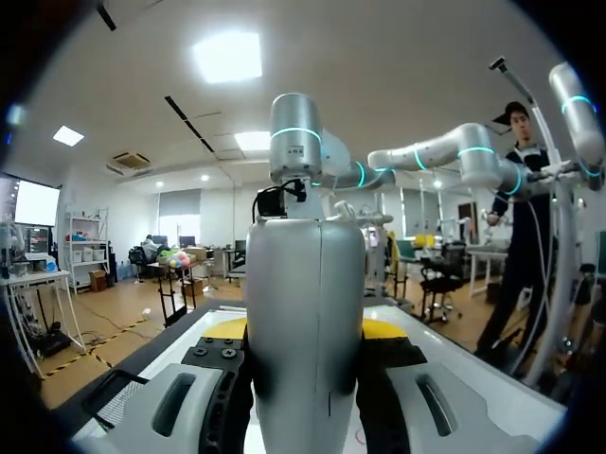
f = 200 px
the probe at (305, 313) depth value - 69 mm
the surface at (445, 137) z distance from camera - 442 mm
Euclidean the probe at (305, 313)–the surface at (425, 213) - 5530 mm
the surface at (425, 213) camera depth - 4617 mm
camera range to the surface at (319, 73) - 1543 mm
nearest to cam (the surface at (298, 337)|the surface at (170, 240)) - the surface at (298, 337)
